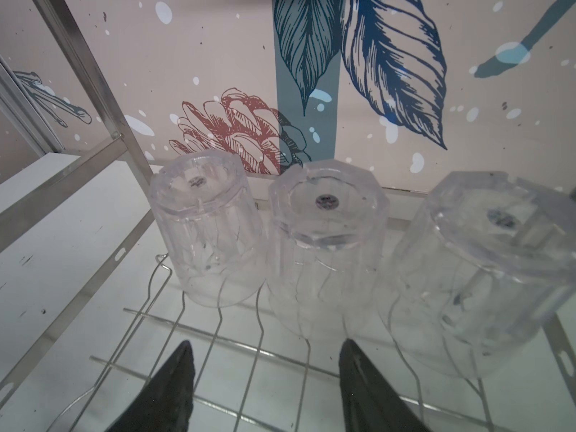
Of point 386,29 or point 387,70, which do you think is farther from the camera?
point 387,70

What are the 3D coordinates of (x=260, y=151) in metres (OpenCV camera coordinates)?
(-0.048, -0.103, 0.406)

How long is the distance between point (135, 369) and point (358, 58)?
1.269ft

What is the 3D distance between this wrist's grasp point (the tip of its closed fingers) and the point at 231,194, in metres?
0.086

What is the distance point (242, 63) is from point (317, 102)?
0.115 metres

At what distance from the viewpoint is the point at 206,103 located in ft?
1.233

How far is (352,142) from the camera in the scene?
1.181ft

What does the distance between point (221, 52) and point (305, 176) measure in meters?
0.277

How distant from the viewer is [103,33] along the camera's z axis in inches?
13.45

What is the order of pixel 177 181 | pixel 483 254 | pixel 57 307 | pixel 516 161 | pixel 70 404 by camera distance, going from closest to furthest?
pixel 483 254 < pixel 177 181 < pixel 70 404 < pixel 57 307 < pixel 516 161

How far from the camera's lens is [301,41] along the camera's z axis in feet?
0.976

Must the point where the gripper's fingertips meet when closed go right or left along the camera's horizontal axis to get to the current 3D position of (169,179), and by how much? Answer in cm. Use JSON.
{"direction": "left", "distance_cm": 7.3}

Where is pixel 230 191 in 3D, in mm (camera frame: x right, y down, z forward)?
(-36, -15, 149)

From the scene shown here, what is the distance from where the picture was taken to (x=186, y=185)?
15.7 centimetres

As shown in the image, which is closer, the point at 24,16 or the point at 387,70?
the point at 387,70

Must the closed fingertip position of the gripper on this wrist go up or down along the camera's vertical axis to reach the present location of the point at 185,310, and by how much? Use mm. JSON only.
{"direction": "down", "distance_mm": 42}

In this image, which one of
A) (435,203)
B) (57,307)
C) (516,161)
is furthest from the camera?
(516,161)

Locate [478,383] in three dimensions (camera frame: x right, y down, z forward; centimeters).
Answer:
(14.5, 12.1, 20.1)

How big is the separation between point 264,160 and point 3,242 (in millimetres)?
329

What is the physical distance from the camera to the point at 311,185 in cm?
14.5

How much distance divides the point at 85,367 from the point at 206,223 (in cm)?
19.3

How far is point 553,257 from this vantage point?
0.109m

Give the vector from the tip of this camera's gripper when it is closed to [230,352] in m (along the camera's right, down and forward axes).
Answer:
(-0.043, 0.065, 0.121)

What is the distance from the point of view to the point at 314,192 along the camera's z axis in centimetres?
14.3

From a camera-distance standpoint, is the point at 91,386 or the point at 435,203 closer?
the point at 435,203

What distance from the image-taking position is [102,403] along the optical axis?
0.192 meters

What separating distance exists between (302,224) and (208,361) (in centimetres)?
16.1
